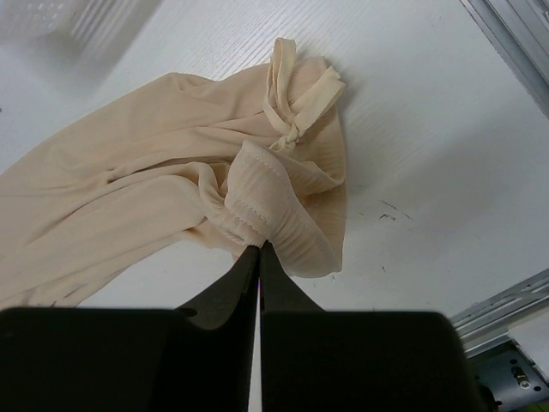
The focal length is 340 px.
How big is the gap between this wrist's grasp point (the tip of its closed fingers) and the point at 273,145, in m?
0.168

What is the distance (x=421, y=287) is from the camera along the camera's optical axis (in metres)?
0.333

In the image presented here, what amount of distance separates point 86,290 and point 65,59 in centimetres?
27.0

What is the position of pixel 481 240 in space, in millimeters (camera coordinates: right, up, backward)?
(189, -27, -304)

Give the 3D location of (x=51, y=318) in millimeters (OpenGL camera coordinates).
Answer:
(-22, -11, -33)

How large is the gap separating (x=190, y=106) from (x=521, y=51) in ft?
0.922

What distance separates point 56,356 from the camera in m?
0.031

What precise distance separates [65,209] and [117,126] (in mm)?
121

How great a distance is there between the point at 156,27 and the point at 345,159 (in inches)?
8.22

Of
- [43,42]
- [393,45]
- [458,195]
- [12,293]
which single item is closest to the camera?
[393,45]

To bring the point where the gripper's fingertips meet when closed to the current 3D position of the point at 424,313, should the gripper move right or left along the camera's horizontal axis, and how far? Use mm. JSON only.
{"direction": "right", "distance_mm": 22}

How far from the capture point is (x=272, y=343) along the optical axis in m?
0.032

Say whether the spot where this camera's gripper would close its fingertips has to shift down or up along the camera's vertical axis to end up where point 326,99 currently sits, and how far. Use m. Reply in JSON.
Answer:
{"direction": "up", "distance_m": 0.107}

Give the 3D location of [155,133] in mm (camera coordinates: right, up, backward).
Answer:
(-119, 78, -334)

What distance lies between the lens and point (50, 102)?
351 mm

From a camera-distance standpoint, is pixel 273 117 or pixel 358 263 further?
pixel 358 263

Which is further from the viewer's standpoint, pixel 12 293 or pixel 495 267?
pixel 12 293

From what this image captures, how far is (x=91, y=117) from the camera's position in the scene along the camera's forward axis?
0.346 metres

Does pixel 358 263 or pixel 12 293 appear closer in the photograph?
pixel 358 263

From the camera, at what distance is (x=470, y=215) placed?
0.298 meters

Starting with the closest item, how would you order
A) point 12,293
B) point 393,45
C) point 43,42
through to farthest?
point 393,45
point 43,42
point 12,293

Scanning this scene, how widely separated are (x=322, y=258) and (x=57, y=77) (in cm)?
33.6

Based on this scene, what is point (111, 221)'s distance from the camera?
0.372 metres

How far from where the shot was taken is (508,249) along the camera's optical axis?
30.2cm

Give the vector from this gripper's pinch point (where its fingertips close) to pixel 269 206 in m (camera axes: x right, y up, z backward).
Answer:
(0.004, 0.019, -0.005)

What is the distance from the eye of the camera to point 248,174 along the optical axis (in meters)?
0.159

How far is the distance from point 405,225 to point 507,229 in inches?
3.41
